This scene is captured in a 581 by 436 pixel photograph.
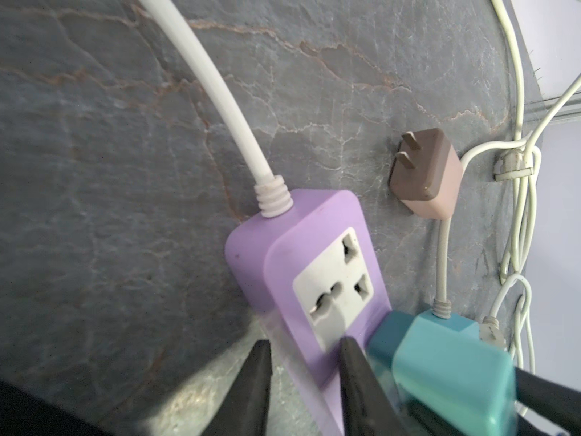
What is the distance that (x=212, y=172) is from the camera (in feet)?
0.308

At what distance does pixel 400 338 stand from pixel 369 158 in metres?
0.092

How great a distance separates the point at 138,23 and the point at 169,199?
0.052 m

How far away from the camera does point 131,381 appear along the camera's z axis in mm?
84

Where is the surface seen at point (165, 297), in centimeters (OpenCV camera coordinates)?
(-4.4, 2.6, 8.8)

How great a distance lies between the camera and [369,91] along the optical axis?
5.59 inches

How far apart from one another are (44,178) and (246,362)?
0.076 m

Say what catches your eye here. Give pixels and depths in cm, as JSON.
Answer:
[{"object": "lilac plastic power strip", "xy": [286, 222], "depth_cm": 8.4}]

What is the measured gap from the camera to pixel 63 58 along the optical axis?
0.069 metres

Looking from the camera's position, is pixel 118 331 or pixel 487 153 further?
pixel 487 153

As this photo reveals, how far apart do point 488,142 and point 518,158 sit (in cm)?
5.4

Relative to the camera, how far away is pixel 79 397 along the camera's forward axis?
0.250 feet

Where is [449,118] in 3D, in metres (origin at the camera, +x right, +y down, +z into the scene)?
(0.137, -0.079, 0.204)

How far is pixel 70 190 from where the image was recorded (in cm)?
7.2

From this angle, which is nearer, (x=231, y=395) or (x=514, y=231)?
(x=231, y=395)

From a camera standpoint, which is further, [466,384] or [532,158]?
[532,158]

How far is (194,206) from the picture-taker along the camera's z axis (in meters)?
0.091

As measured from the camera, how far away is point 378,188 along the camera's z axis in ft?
0.505
